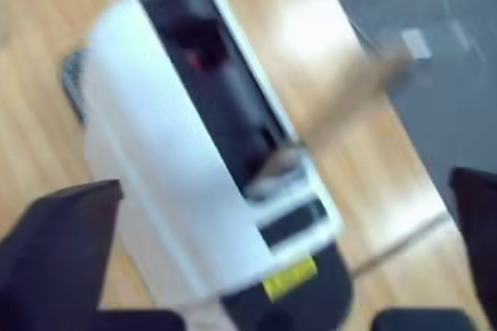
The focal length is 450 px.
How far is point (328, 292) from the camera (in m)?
0.33
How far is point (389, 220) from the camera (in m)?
0.59
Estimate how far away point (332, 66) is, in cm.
61.1
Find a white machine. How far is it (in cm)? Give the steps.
Pixel: (185, 119)
Opposite edges: (114, 5), (259, 282)
Apparent span = sqrt((259 - 114)^2 + (282 - 5)^2) = 313 px
Actual span: about 18.8 cm
Depth = focal length * actual span / apparent span = 450 * 18.8 / 313 = 27.0 cm
